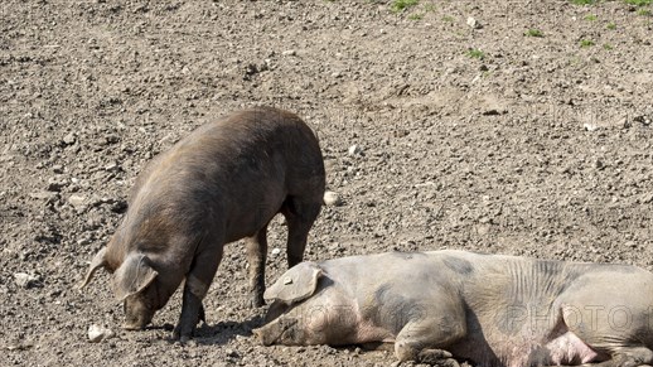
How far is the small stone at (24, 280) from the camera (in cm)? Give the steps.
Endpoints: (12, 276), (40, 281)
Actual size: about 18.5 cm
Apparent size = sqrt((40 - 12)^2 + (281 - 276)^2) = 28 px
Focal length: about 2840 px
Distance from the camera = focal length * actual size / apparent size = 2840 * 18.5 / 28 = 1876.4 cm
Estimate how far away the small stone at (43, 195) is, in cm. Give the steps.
Endpoints: (28, 194), (57, 196)
Actual size: about 22.4 cm
Apparent size = sqrt((57 - 28)^2 + (196 - 194)^2) = 29 px
Distance from the camera = focal length * actual size / apparent size = 2840 * 22.4 / 29 = 2193.7 cm
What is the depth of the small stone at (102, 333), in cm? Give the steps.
Endpoints: (86, 333), (115, 333)
Actual size: about 17.4 cm
Apparent size = 115 - 86 = 29 px
Distance from the camera = focal length * actual size / apparent size = 2840 * 17.4 / 29 = 1704.0 cm
